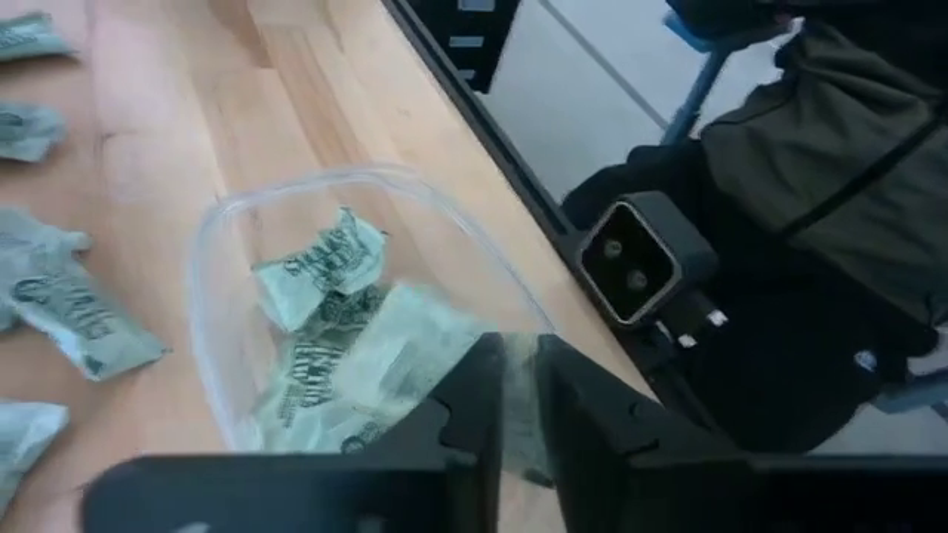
Query: If a card slides sideways across the lens and the rectangular packet at (341, 264) is still visible after the white packet at (34, 422) is hidden, which side did the card come from, left or right?
Result: left
Query: When passing the white packet at (34, 422) over to the rectangular packet at (341, 264), does the object travel rightward in the photo?
Result: yes
